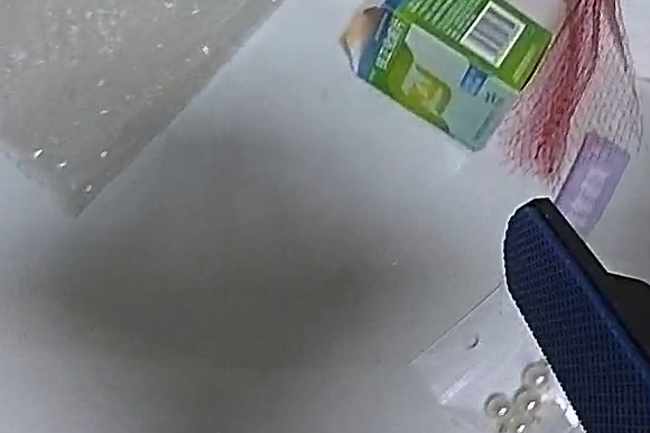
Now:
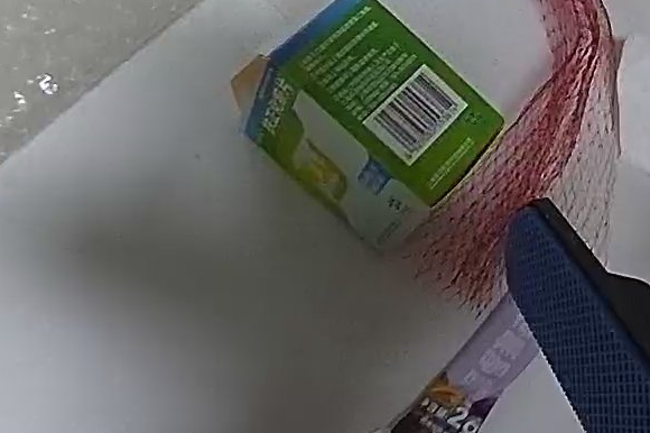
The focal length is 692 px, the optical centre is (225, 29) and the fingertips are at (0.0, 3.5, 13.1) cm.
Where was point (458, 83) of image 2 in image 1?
[516, 12]
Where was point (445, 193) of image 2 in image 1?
[520, 90]
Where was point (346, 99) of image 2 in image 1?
[445, 27]
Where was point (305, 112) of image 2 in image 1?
[415, 42]
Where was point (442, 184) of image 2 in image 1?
[520, 80]
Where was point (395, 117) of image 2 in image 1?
[480, 36]
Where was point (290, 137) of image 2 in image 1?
[401, 67]
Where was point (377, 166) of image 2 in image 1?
[475, 70]
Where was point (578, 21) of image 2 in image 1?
out of view
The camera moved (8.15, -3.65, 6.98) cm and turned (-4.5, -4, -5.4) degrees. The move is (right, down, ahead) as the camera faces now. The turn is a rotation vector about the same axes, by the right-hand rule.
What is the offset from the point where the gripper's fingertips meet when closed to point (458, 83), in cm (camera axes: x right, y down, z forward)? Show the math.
Same point in image 1: (516, 12)
Lens distortion: too large to triangulate
Depth: about 23.0 cm
Right of the camera: about 8.1 cm
Down from the camera: about 1.9 cm
Offset = (right, down, depth) - fingertips = (8.1, 1.9, 23.0) - (0.0, 3.5, 13.1) = (8.1, -1.6, 9.9) cm
Between the fingers? no
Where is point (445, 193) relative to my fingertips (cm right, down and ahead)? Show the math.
Same point in image 1: (520, 90)
Lens distortion: too large to triangulate
Depth: about 20.8 cm
Right of the camera: about 7.0 cm
Down from the camera: about 5.2 cm
Offset = (right, down, depth) - fingertips = (7.0, 5.2, 20.8) - (0.0, 3.5, 13.1) = (7.0, 1.7, 7.7) cm
Between the fingers? no
